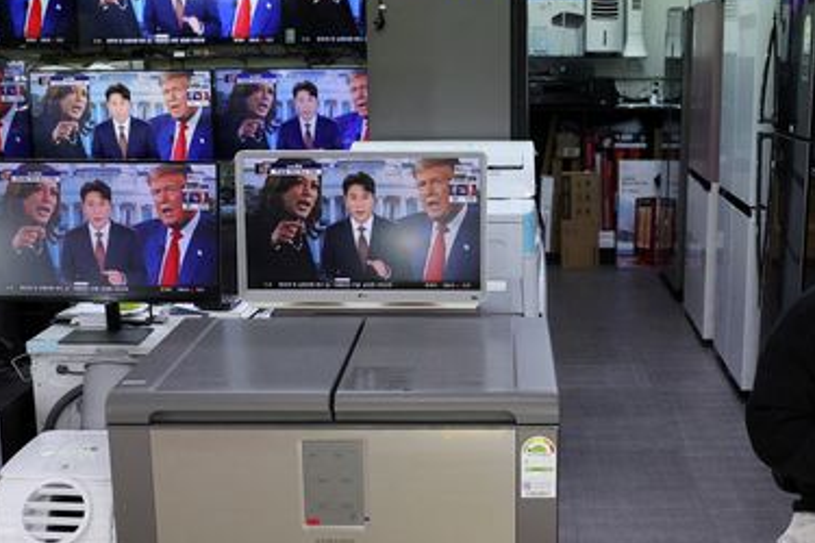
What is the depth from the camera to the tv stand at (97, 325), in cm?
352.7
